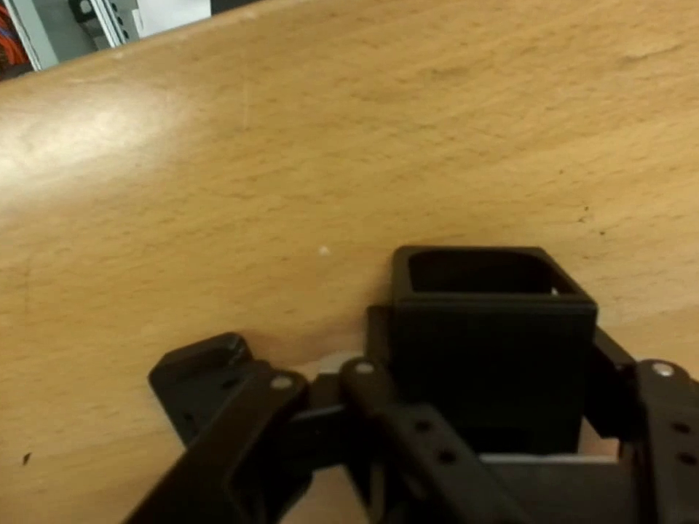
**Question:** Guess how far the point at (405, 437) is from the lens. In mm, please. Use a full sentence.
**Answer:** The photo places the point at (405, 437) at a depth of 92 mm.

**Question:** What is the distance between the camera and the point at (346, 311)? In mm, please. Use a full sentence.
**Answer:** Seen from the camera, the point at (346, 311) lies at a depth of 167 mm.

**Question:** Based on this photo, what's the distance between the point at (529, 452) and the point at (405, 437)? In mm, please. Use a full sentence.
**Answer:** The point at (529, 452) and the point at (405, 437) sit about 57 mm from each other.

**Question:** Give an estimate of the distance between the point at (79, 272) and the point at (81, 211). In mm, please. Use a full sentence.
**Answer:** A string stretched from the point at (79, 272) to the point at (81, 211) would measure 20 mm.

